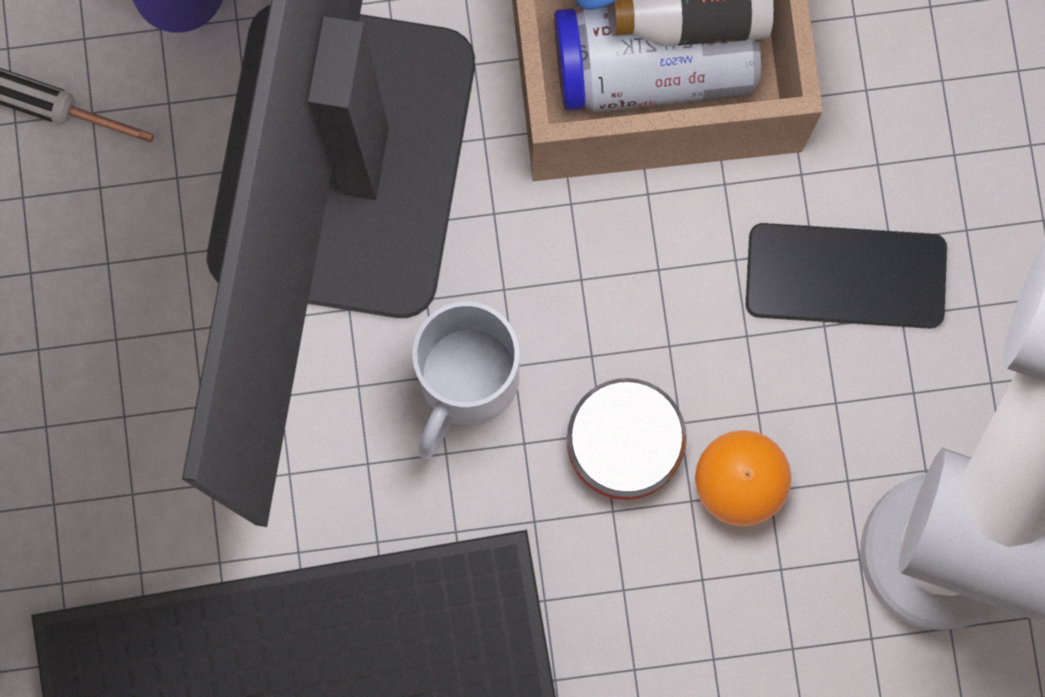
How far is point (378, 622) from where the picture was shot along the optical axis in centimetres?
164.6

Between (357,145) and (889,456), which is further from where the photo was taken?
(889,456)

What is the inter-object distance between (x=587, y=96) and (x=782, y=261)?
18.8 cm

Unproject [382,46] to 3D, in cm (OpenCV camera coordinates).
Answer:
(-10.3, -22.3, 171.2)

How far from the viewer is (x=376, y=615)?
64.71 inches

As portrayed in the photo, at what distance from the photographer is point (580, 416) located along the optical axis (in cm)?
164.6

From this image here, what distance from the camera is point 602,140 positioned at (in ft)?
5.26

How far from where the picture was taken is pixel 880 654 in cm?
165.6

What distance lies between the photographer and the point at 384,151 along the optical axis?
1696 mm

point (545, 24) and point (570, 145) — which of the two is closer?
point (570, 145)

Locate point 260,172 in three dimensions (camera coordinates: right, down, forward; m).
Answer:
(-0.146, -0.098, 1.293)

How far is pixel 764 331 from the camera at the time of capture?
1691mm

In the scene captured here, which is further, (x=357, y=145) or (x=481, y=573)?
(x=481, y=573)

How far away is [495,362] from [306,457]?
153mm

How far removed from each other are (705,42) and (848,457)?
1.045 feet

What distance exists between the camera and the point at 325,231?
1692 mm

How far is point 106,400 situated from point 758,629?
499 millimetres
